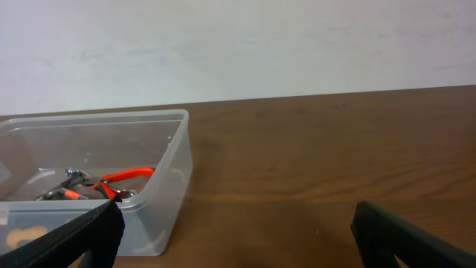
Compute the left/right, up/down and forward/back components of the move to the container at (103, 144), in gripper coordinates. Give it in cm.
It's 21.9 cm left, 10.9 cm down and 27.7 cm forward in the gripper's frame.
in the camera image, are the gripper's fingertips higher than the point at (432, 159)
No.
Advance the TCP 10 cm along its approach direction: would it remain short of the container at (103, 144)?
yes
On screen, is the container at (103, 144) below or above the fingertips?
In the picture, the container at (103, 144) is above the fingertips.
